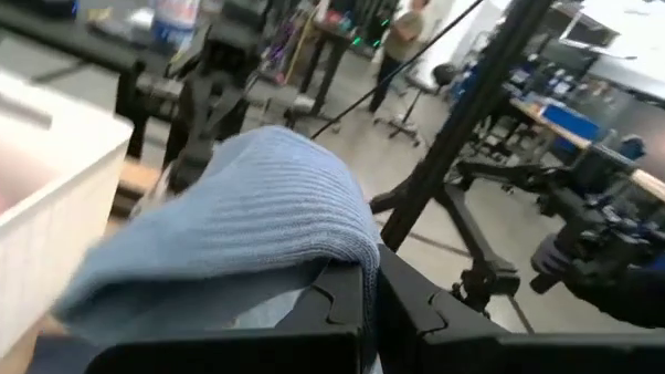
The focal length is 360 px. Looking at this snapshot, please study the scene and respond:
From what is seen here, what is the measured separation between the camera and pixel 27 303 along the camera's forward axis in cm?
38.1

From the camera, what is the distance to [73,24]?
875 millimetres

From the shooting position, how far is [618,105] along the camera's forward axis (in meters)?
4.697

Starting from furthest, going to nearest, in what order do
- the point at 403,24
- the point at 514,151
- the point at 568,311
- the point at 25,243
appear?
1. the point at 514,151
2. the point at 403,24
3. the point at 568,311
4. the point at 25,243

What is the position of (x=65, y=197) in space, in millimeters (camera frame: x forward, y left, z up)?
(360, 272, -11)

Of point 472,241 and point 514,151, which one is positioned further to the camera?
point 514,151

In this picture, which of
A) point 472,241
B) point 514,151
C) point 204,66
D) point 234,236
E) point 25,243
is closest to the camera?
point 234,236

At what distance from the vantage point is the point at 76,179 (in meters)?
0.364

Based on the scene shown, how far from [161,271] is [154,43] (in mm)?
1042

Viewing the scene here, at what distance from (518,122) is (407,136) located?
1963 millimetres

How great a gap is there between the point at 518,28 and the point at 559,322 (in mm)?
3013

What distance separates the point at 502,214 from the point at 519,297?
1.602 m

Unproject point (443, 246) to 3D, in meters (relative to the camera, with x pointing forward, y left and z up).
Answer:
(3.056, -0.953, -0.508)

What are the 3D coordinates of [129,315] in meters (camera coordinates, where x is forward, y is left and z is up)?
(0.111, 0.064, -0.041)

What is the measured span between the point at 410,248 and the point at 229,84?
2.559m

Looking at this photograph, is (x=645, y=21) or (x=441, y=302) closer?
(x=441, y=302)

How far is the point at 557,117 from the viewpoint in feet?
16.310

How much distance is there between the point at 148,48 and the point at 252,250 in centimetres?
101.8

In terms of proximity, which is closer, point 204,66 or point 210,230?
point 210,230

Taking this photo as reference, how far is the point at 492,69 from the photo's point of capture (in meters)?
0.493

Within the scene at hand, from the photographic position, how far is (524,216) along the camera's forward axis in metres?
4.497

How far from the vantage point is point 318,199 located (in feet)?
0.341

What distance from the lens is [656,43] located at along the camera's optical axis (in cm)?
438.0
